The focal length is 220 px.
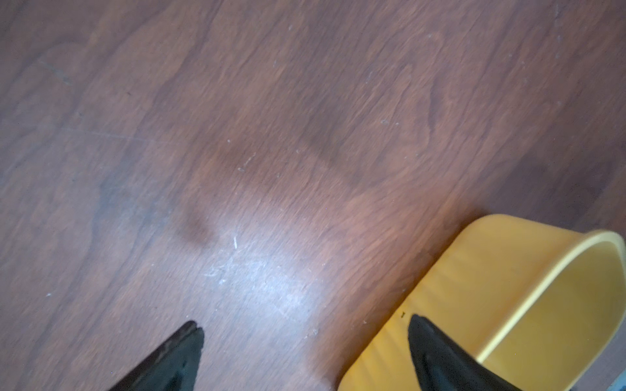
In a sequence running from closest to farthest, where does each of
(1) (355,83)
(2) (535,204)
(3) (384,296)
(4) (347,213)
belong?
(1) (355,83)
(4) (347,213)
(3) (384,296)
(2) (535,204)

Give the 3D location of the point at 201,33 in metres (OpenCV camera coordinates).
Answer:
(-0.047, -0.067, 0.096)

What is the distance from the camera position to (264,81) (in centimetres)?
10.8

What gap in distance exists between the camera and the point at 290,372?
0.17 metres

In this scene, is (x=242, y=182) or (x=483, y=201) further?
(x=483, y=201)

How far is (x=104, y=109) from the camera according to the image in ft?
0.31

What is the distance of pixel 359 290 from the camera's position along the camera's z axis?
6.65 inches

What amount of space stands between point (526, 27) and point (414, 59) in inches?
3.51

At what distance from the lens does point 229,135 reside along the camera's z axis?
11.0 cm

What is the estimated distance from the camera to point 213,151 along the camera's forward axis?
0.11 m

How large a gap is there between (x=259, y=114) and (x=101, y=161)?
73 millimetres

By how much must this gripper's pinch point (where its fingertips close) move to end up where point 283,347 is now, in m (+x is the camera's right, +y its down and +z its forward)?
(-0.019, 0.054, 0.067)

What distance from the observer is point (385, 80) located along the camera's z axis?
0.13 metres

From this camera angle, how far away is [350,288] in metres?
0.17

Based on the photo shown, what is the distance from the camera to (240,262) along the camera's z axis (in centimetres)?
13.2

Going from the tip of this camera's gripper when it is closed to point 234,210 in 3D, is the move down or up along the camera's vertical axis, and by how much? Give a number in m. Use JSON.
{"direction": "up", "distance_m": 0.043}

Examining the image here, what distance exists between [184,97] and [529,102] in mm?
234

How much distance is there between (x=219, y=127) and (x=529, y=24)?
20.9 cm

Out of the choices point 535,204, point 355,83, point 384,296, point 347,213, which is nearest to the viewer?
point 355,83

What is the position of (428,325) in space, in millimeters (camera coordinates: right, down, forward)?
(46, 47, 86)

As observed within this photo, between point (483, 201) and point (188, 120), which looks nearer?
point (188, 120)

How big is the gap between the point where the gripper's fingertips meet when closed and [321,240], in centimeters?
5.6

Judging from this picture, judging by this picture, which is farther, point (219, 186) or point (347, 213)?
point (347, 213)

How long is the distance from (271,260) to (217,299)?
39 millimetres

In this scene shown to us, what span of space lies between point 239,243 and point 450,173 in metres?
0.15

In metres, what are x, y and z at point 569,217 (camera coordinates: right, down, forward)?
(0.273, 0.020, 0.229)

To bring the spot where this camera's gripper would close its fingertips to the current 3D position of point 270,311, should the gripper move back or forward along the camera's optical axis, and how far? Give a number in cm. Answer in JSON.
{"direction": "forward", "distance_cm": 5.4}
